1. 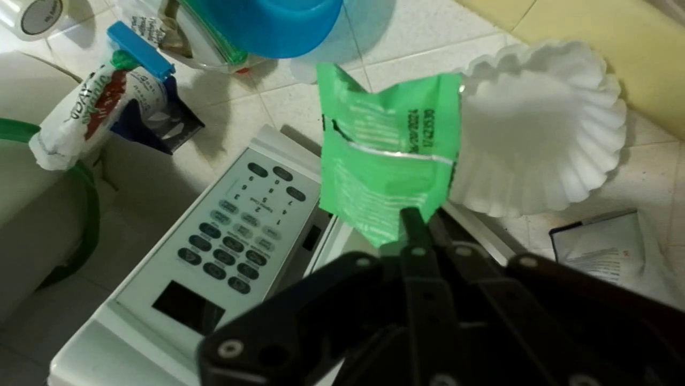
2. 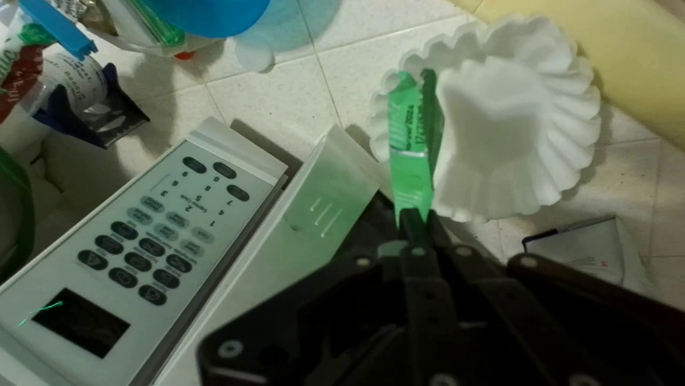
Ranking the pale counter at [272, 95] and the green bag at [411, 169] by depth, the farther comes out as the pale counter.
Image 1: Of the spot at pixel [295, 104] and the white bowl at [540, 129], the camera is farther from the spot at pixel [295, 104].
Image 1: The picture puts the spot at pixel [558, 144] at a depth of 31.3 centimetres.
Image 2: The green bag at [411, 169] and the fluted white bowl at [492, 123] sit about 15.8 centimetres from each other.
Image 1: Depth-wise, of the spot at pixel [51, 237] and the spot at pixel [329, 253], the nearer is the spot at pixel [329, 253].
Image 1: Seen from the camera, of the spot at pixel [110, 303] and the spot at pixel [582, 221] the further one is the spot at pixel [582, 221].
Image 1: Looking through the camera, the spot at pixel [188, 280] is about 24.6 centimetres away.
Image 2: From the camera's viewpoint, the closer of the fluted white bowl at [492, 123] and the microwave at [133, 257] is the microwave.
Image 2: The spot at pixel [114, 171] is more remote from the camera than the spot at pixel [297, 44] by 15.3 centimetres.
